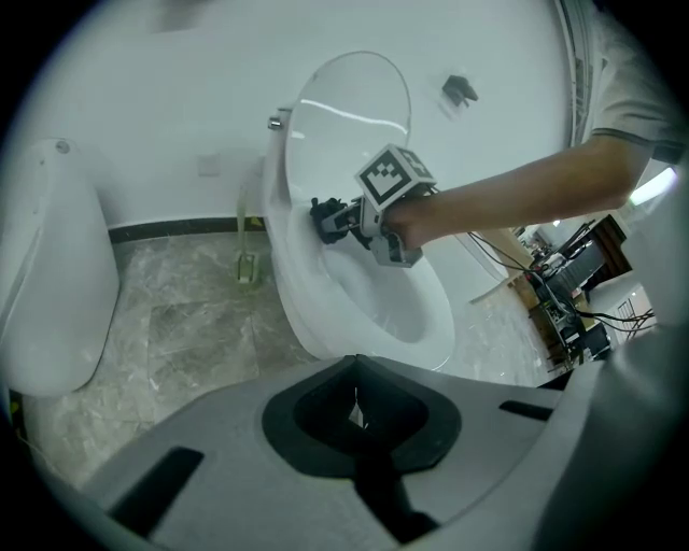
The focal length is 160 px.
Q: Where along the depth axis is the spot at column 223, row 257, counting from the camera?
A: The range from the camera to the spot at column 223, row 257 is 62.7 centimetres.
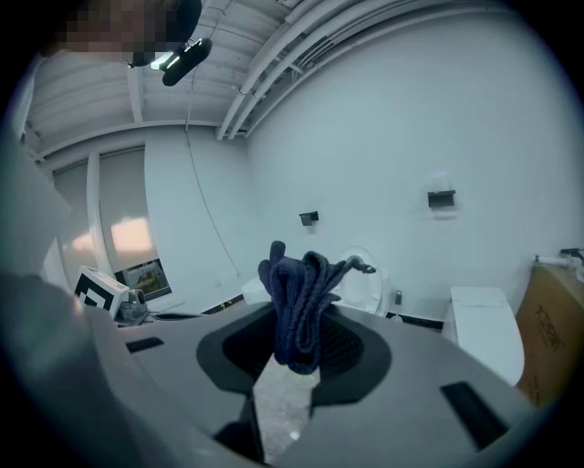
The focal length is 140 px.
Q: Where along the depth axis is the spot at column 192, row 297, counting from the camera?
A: The range from the camera to the spot at column 192, row 297 is 152.2 centimetres.
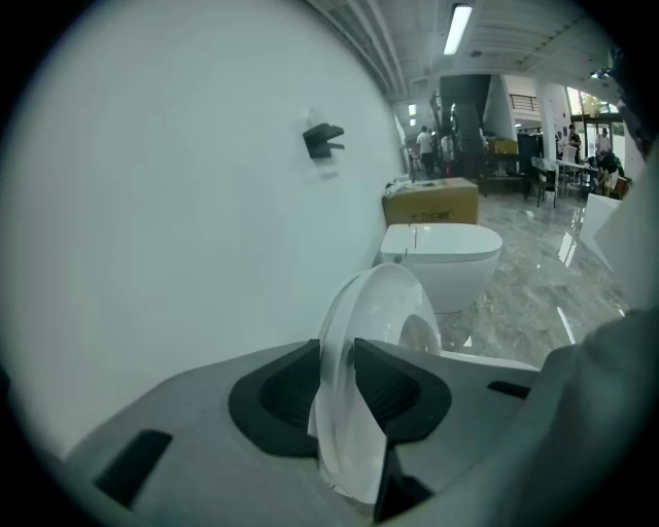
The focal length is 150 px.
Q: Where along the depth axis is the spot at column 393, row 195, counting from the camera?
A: The range from the camera to the spot at column 393, row 195 is 124.3 centimetres.
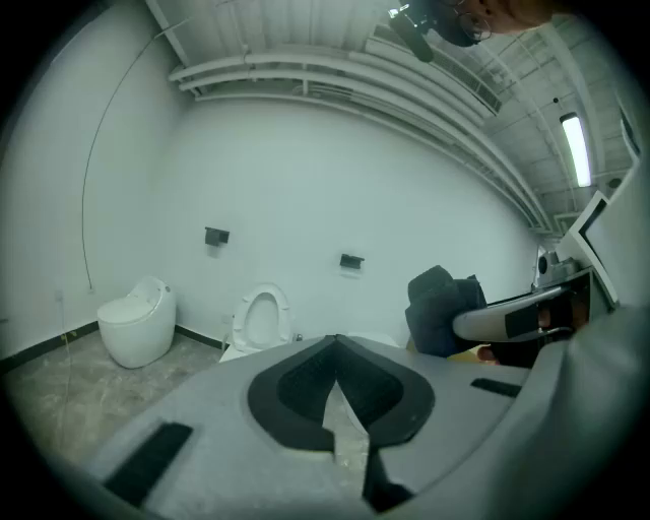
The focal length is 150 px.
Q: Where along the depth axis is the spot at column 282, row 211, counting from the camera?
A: The range from the camera to the spot at column 282, row 211 is 120.0 centimetres.
